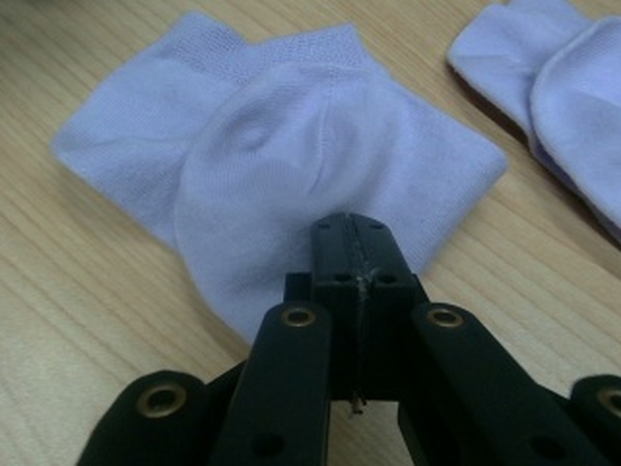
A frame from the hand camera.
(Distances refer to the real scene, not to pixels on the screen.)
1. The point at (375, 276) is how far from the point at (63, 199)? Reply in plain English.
Taking depth into account, the point at (63, 199) and the point at (375, 276) are 8.9 cm apart.
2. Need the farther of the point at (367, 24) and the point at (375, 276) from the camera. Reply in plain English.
Of the two, the point at (367, 24) and the point at (375, 276), the farther is the point at (367, 24).
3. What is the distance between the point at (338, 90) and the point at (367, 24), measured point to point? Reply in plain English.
The segment joining the point at (338, 90) and the point at (367, 24) has a length of 6.9 cm.
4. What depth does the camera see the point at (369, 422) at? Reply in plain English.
The point at (369, 422) lies at roughly 9.3 cm from the camera.
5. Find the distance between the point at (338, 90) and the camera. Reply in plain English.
The camera's distance to the point at (338, 90) comes out to 10.6 cm.
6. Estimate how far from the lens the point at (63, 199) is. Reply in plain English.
Seen from the camera, the point at (63, 199) lies at a depth of 11.4 cm.
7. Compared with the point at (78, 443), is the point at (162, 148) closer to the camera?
no
